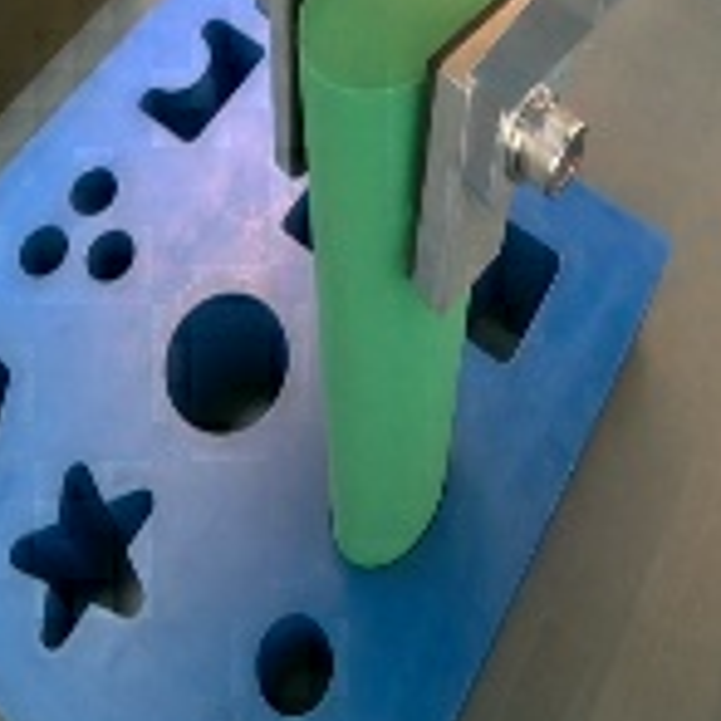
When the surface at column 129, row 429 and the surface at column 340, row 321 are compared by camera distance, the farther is the surface at column 129, row 429.
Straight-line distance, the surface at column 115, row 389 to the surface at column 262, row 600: 0.077 meters.
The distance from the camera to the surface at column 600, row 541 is 0.286 meters.
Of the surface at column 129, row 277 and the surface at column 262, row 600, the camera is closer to the surface at column 262, row 600.
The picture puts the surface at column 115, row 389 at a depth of 0.258 meters.
